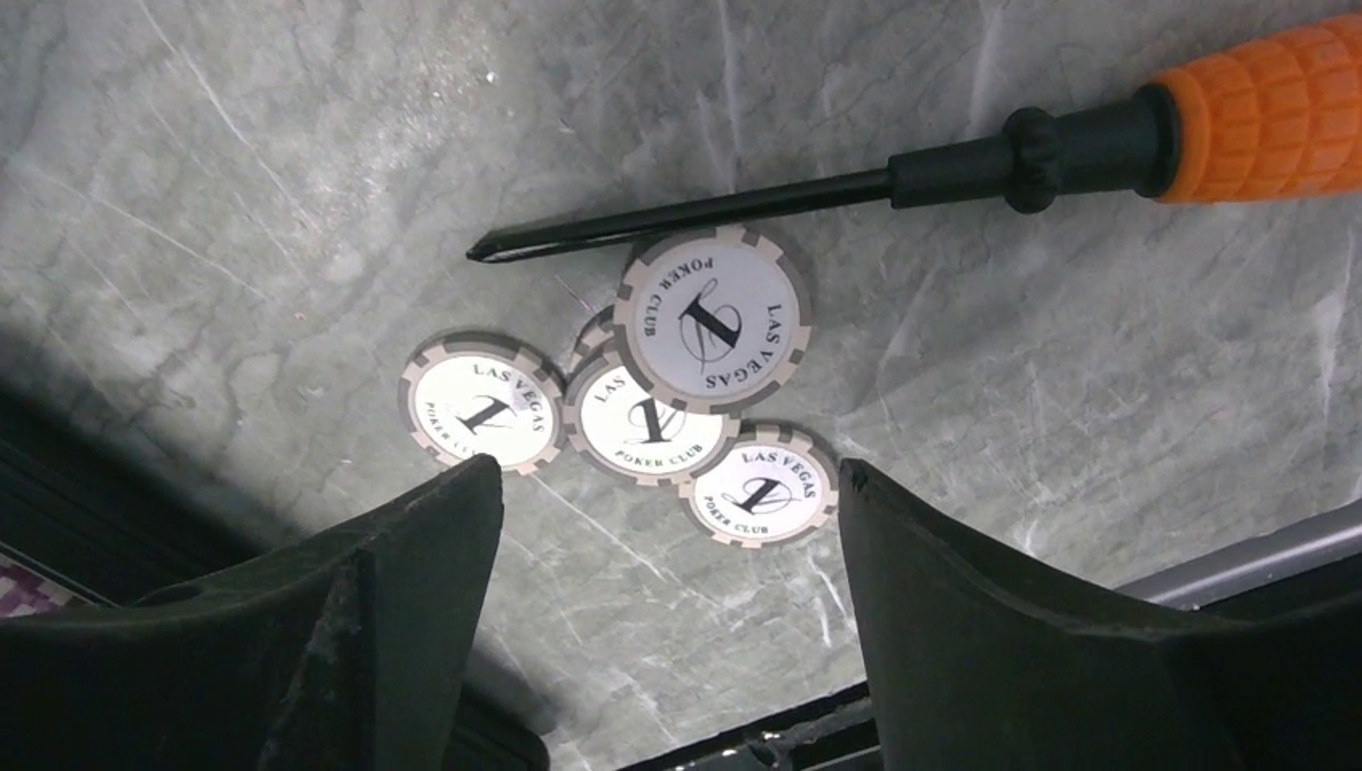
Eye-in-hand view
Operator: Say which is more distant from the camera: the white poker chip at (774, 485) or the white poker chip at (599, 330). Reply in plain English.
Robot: The white poker chip at (774, 485) is the more distant one.
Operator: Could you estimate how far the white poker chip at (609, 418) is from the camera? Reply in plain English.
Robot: I'd estimate 6.2 inches.
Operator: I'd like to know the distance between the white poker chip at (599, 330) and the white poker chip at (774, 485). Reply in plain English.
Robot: Roughly 2.4 inches.
